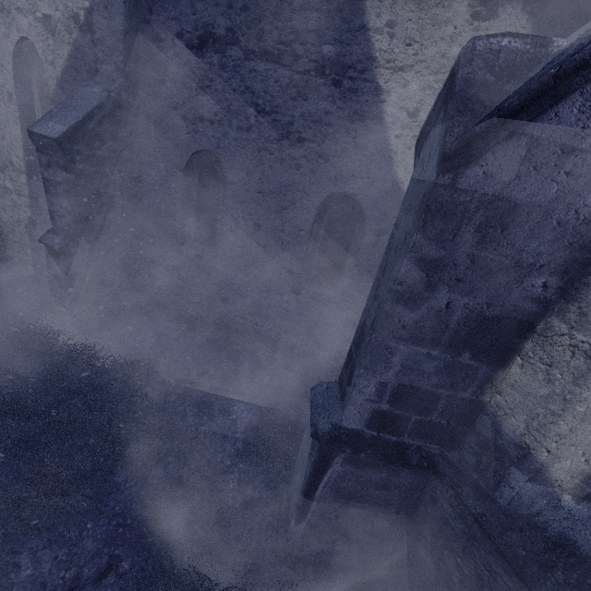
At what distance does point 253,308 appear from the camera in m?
6.70

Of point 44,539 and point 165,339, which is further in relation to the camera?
point 165,339

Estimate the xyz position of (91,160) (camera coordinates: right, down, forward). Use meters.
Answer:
(-3.74, -2.48, 5.42)

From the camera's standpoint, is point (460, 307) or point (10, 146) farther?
point (10, 146)

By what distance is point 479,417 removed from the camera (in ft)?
8.44

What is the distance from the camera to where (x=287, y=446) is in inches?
191

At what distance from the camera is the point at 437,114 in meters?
1.96

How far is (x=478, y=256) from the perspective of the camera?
6.53ft

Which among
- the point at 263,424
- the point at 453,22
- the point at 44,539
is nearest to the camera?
the point at 44,539

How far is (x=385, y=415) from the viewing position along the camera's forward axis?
2688 millimetres

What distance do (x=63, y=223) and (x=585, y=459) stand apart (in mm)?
7713

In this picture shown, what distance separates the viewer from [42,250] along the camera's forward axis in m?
7.81

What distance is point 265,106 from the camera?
5090 mm

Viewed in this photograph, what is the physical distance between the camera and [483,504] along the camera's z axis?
246 centimetres

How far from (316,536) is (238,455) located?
1.82m

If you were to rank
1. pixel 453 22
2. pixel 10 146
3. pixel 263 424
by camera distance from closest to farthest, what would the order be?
1. pixel 453 22
2. pixel 263 424
3. pixel 10 146

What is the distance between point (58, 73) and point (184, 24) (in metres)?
2.85

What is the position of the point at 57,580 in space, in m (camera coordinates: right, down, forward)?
(-2.58, 3.09, 3.20)

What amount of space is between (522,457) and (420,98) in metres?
4.63

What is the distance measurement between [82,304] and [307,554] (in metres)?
6.10

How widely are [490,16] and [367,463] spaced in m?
5.60

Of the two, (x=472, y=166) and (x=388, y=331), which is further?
(x=388, y=331)

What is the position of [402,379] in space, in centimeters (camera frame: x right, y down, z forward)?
(90, 71, 249)
